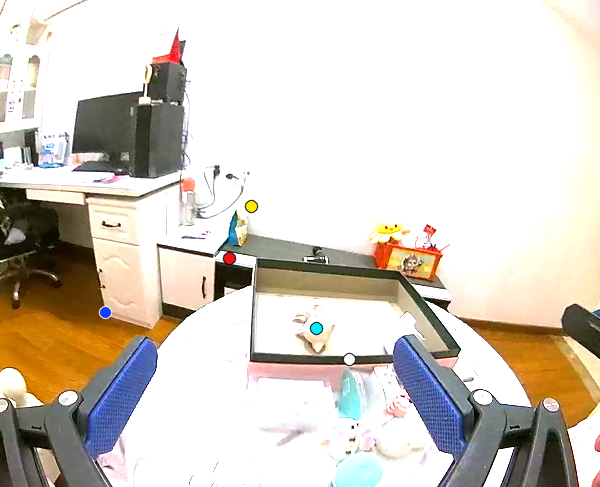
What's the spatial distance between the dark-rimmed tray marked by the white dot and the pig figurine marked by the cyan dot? 79 mm.
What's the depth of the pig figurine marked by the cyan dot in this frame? 359 mm.
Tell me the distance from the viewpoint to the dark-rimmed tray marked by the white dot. 287 mm.
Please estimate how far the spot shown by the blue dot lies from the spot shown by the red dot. 800 mm.
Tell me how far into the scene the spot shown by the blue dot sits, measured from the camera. 1257 mm.
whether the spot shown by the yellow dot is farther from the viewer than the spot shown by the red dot Yes.
